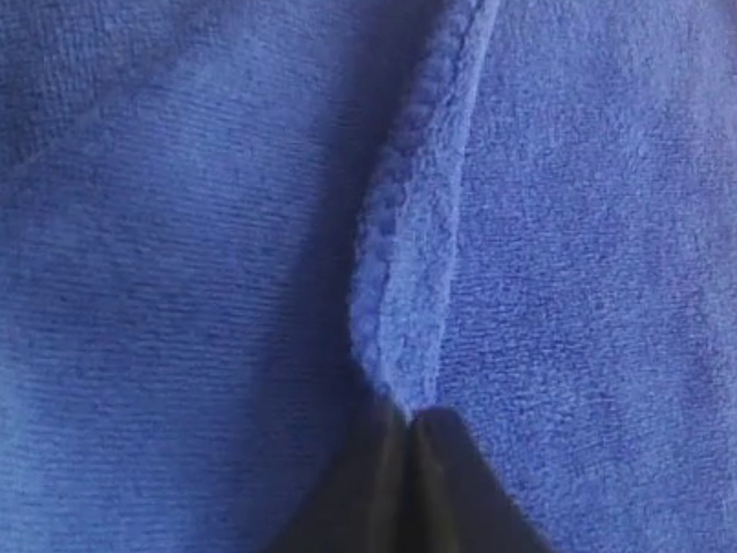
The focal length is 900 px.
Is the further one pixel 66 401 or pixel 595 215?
pixel 595 215

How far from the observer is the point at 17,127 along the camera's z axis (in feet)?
0.462

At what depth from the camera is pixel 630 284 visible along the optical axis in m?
0.203

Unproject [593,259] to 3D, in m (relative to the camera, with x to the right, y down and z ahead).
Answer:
(0.050, -0.004, 0.199)

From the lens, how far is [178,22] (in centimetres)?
15.6

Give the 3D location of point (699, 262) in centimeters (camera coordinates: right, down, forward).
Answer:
(8.0, -0.3, 21.6)

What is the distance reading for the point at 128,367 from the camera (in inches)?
5.35

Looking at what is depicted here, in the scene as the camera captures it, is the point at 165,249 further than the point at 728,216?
No

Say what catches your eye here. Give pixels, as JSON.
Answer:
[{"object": "blue towel", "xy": [97, 312]}]

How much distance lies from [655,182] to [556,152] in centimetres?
3.1

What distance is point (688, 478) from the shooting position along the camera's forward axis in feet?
0.669

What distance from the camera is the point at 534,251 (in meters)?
0.190

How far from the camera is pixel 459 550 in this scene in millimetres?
83

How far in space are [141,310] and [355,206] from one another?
4.4 centimetres

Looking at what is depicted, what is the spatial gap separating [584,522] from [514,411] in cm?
2.8

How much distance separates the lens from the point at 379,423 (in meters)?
0.110

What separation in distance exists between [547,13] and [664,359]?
0.274ft
